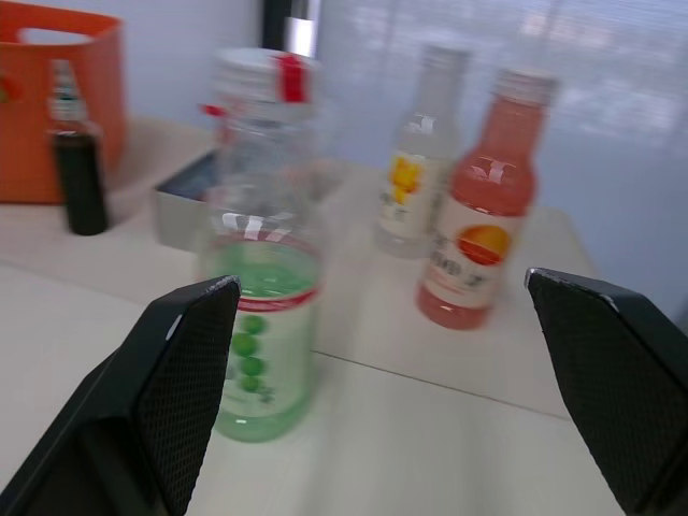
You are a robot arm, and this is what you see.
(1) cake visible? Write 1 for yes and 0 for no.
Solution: 0
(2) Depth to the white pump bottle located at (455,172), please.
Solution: I can't answer that: there isn't a white pump bottle in the photo.
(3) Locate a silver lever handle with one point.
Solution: I can't tell, because I don't see any silver lever handle.
